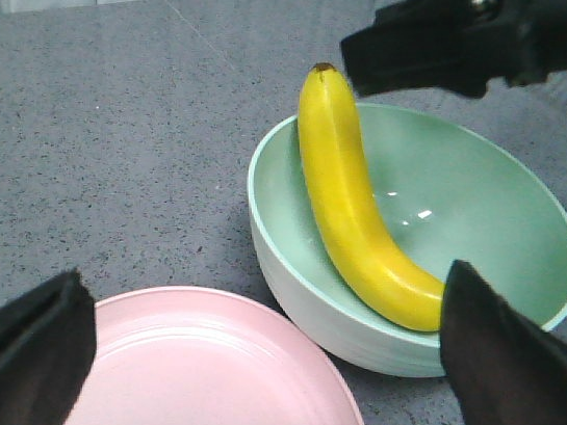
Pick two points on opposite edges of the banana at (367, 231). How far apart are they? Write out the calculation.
Actual size: about 16.3 cm
Edges: (301, 91), (414, 329)
Size in the image = sqrt((414 - 301)^2 + (329 - 91)^2) = 263 px
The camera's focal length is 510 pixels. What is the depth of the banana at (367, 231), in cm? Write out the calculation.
Depth = focal length * actual size / size in the image = 510 * 16.3 / 263 = 31.6 cm
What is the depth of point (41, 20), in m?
0.56
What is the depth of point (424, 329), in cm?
30.6
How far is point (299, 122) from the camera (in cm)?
33.1
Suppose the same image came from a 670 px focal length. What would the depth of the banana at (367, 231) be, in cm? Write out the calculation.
Depth = focal length * actual size / size in the image = 670 * 16.3 / 263 = 41.5 cm
